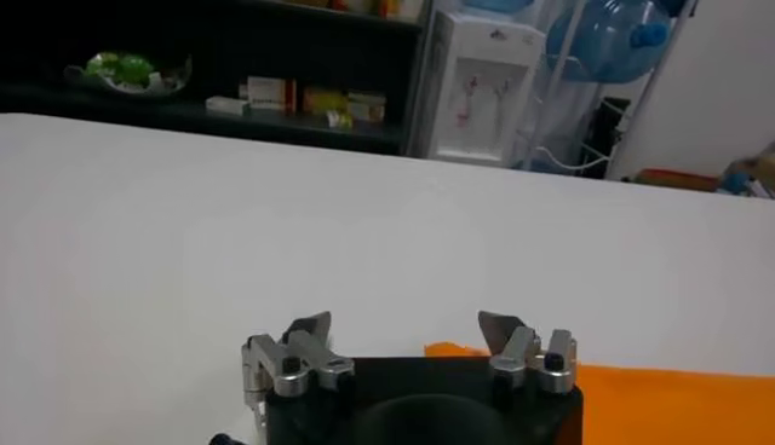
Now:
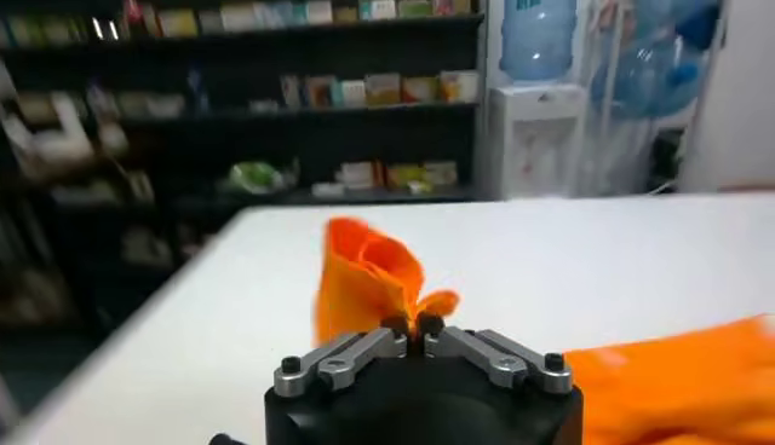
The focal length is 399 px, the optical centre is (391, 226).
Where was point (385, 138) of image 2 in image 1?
[305, 52]
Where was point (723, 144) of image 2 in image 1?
[659, 125]
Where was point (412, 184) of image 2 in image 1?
[330, 114]
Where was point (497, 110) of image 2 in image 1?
[441, 40]
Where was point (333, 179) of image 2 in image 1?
[237, 95]
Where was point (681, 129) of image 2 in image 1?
[627, 101]
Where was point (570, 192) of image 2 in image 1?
[505, 154]
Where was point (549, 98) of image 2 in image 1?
[502, 36]
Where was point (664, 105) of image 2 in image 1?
[621, 70]
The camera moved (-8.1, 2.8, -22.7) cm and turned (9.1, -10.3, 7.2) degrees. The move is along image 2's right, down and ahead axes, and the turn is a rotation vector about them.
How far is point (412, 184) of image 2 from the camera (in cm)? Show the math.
Match in image 1: (330, 114)
Lens distortion: small
Corrected for the turn = (330, 114) rotated by (-9.1, 10.3, -7.2) degrees = (394, 185)
Disparity in x = 394 − 412 = -18 px
Pixels from centre = 394 − 391 = 3 px
Depth = (focal length × move right − pixels from centre × move ahead) ÷ disparity = (399 × (-8.1) − 3 × (-22.7)) ÷ (-18) = (-3231.9 − (-68.1)) ÷ (-18) = -3163.8 ÷ (-18) = 175.8 cm
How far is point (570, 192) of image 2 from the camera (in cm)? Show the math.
Match in image 1: (505, 154)
Lens distortion: small
Corrected for the turn = (505, 154) rotated by (-9.1, 10.3, -7.2) degrees = (578, 196)
Disparity in x = 578 − 570 = 8 px, too small to triangulate
Depth by eye ≈ 160.0 cm
